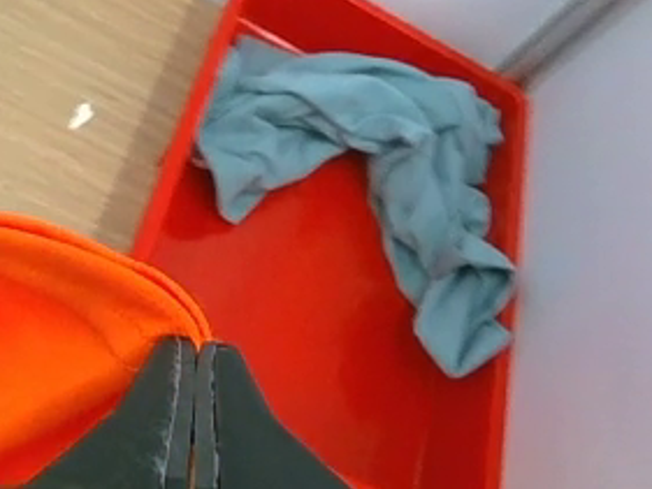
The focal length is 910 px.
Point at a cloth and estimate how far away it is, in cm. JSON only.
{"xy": [284, 114], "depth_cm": 70.1}
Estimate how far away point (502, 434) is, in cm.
64.2
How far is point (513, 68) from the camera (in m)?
0.832
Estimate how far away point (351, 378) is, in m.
0.694
